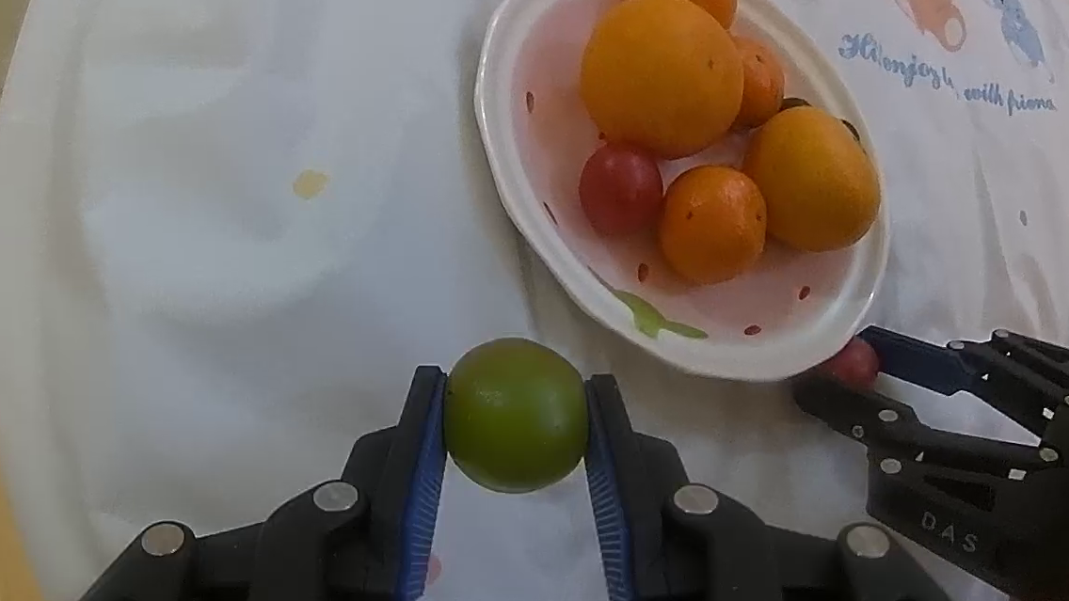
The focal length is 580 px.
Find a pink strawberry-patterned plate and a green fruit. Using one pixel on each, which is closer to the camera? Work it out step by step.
Pink strawberry-patterned plate: at (768, 324), depth ≈ 21.0 cm
Green fruit: at (517, 404), depth ≈ 10.5 cm
Compare the depths: 10.5 < 21.0
Closer to the camera: green fruit
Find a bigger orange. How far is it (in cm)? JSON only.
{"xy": [662, 78], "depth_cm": 18.7}
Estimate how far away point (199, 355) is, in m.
0.15
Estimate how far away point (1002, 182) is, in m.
0.28
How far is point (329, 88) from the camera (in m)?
0.19
